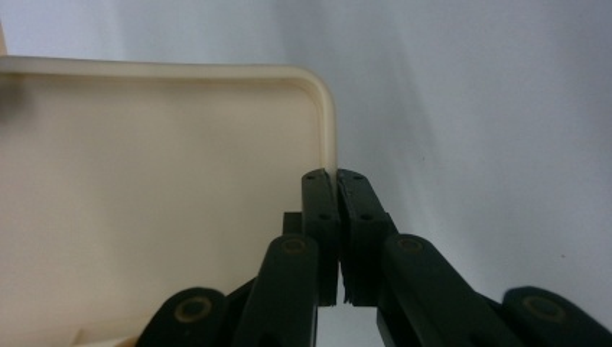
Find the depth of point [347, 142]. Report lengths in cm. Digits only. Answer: 16.7
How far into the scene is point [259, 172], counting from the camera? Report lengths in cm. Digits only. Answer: 10.7
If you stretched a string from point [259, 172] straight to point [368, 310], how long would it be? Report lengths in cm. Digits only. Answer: 10.7
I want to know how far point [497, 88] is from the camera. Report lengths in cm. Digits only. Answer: 13.4
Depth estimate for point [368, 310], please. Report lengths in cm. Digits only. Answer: 16.6
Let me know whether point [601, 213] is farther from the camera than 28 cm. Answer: Nope.
